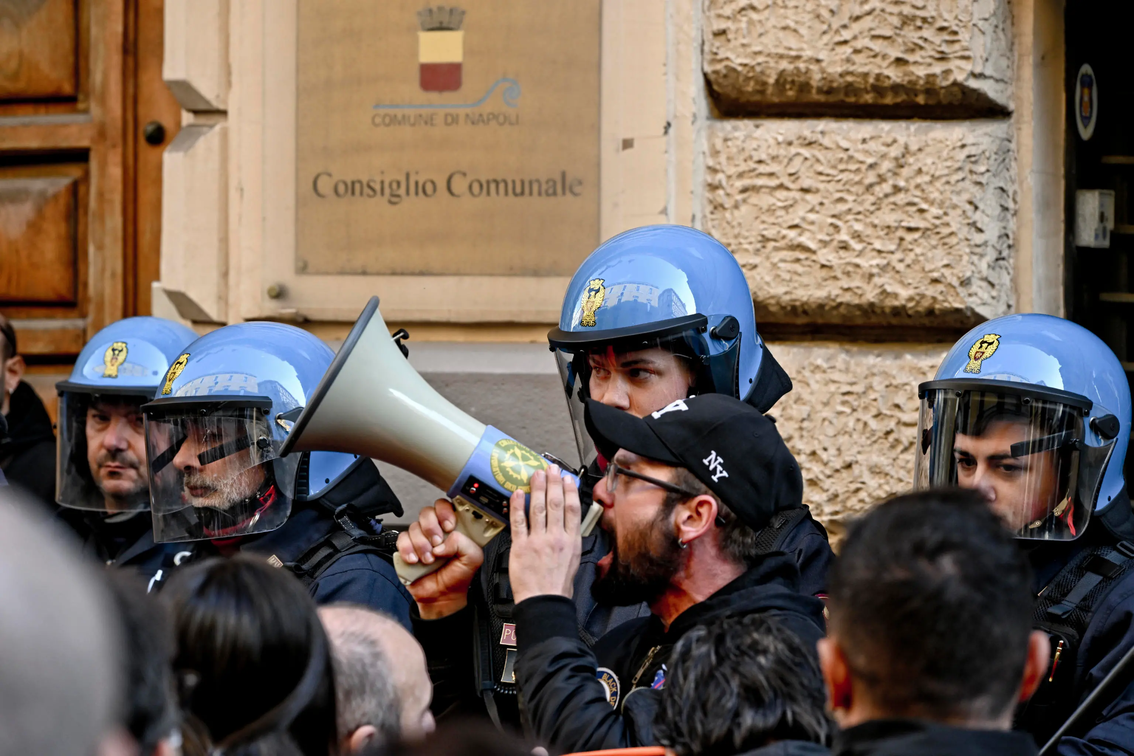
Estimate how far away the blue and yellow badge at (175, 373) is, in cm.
675.0
